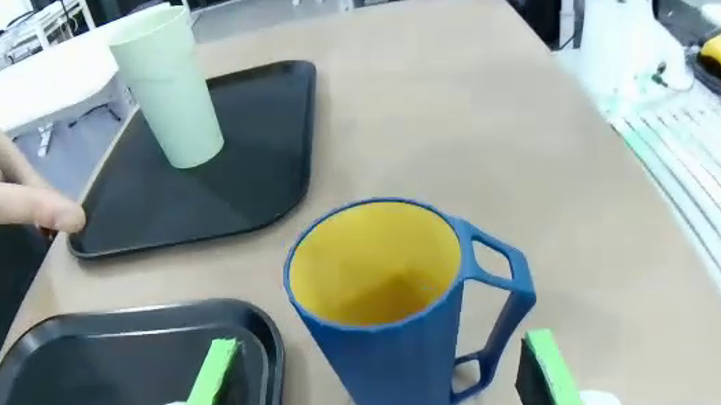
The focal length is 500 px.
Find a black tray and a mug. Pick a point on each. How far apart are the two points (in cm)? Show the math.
Black tray: pixel (84, 372), depth: about 31.5 cm
Mug: pixel (375, 274), depth: about 26.0 cm
Difference across the image: about 24.0 cm
Depth difference = 31.5 - 26.0 = 5.5 cm
Distance = sqrt(difference across the image^2 + depth difference^2) = sqrt(24.0^2 + 5.5^2) = 24.6 cm
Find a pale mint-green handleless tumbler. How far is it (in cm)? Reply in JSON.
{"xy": [151, 41], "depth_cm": 40.9}
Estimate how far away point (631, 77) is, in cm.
68.9
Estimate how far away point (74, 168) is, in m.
2.381
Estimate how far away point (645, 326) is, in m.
0.283
